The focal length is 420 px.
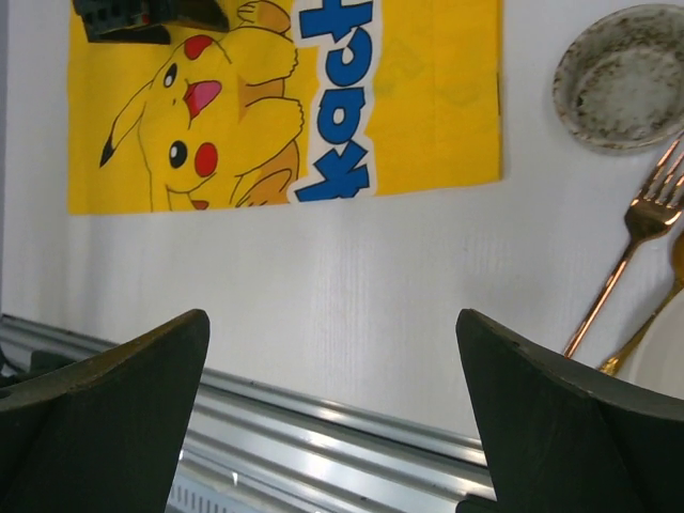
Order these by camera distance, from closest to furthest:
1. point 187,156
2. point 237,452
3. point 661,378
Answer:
point 661,378 < point 237,452 < point 187,156

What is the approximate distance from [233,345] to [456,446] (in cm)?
21.9

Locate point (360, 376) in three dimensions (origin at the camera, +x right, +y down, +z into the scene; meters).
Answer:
(0.015, 0.092, 0.330)

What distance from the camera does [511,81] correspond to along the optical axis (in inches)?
10.61

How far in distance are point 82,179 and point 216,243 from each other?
0.843ft

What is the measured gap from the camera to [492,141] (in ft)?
0.903

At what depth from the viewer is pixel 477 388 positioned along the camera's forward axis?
0.129 m

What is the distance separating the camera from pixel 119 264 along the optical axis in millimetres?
494

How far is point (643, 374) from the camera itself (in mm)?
236

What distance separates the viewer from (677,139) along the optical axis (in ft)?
0.747

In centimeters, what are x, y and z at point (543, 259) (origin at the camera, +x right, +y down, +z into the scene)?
(12.7, -0.1, 26.2)

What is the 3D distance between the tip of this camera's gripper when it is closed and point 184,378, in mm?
52

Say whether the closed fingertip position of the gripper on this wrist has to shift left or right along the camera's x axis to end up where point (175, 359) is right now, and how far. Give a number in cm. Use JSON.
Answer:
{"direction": "left", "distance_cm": 4.4}

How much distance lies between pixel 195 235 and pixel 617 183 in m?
0.361

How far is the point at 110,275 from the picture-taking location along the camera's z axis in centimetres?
50.3

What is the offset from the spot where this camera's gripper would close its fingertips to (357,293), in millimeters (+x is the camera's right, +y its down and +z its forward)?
(16, 6, 181)

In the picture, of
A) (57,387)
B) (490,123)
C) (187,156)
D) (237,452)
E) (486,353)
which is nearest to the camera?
(57,387)

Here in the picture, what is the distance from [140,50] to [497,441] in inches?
20.84

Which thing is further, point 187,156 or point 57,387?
point 187,156

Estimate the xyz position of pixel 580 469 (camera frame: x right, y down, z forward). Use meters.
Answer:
(0.044, 0.038, 0.075)

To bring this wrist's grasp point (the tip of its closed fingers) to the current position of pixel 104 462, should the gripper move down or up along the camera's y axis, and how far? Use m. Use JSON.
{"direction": "down", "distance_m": 0.021}

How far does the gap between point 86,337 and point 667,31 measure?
63.1cm

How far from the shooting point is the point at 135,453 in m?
0.096

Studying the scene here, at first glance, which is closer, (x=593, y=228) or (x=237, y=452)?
(x=593, y=228)

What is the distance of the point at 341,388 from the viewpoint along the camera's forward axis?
339mm

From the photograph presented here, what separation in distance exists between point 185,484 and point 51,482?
425mm

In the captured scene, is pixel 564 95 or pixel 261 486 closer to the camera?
pixel 564 95
